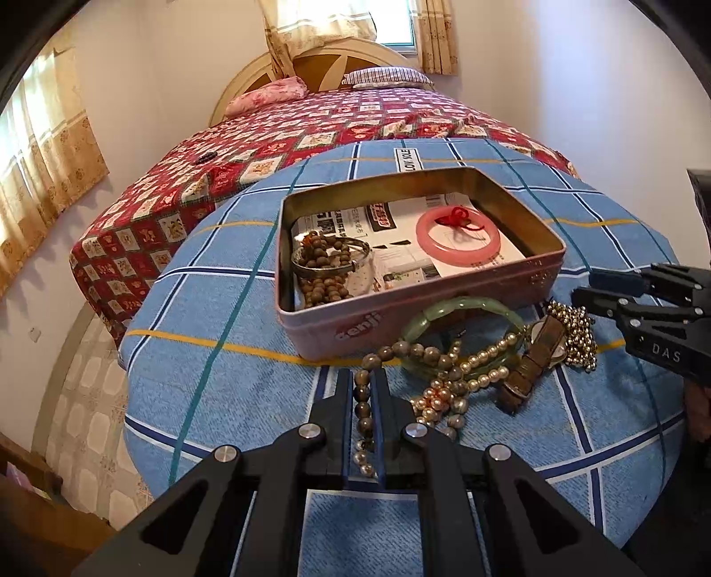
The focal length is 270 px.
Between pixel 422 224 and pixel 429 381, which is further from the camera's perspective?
pixel 422 224

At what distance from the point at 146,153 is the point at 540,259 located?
9.202 ft

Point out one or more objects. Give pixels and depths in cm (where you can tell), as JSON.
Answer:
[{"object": "red patterned cover", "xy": [276, 147], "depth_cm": 53.1}, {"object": "green bangle", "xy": [462, 306]}, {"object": "pink bangle", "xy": [458, 238]}, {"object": "pearl strand", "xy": [485, 360]}, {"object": "brown-strap watch", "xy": [533, 360], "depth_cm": 13.7}, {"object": "gold bead chain", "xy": [578, 337]}]

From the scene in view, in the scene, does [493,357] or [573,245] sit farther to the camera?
[573,245]

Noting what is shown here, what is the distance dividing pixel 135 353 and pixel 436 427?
0.755ft

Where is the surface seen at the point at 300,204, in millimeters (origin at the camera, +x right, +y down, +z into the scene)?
(-57, -99, 251)

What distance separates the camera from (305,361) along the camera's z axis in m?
0.175

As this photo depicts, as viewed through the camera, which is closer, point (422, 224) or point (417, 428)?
point (417, 428)

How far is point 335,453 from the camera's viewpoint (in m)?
0.069

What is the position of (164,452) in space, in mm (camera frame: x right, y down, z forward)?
(-120, 90, 118)

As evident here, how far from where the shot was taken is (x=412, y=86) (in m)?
1.455

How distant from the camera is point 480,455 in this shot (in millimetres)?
66

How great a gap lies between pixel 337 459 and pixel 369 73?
87.80 inches

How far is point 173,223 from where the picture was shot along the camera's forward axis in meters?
0.535

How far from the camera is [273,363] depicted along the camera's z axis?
17.2 centimetres

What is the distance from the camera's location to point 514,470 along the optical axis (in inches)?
2.09

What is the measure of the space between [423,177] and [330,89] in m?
2.262

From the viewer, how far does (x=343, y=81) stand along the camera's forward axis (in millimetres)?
1455
